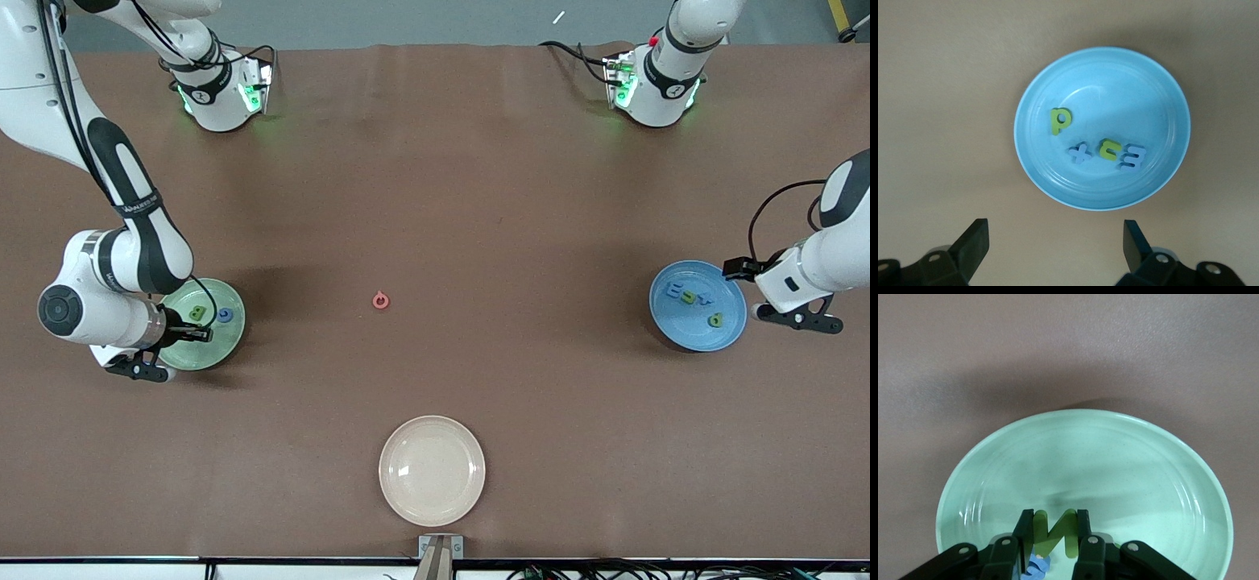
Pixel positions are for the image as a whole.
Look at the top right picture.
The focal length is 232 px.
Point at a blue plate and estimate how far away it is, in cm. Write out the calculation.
Pixel: (1057, 71)
Edge pixels: (1014, 128), (1190, 128)
Size in the image = 1190 - 1014 = 176 px
Real size ≈ 19.7 cm
Depth = focal length × real size / size in the image = 232 × 19.7 / 176 = 26.0 cm
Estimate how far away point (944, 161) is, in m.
0.32
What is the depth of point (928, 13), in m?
0.25
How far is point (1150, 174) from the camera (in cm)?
29.2
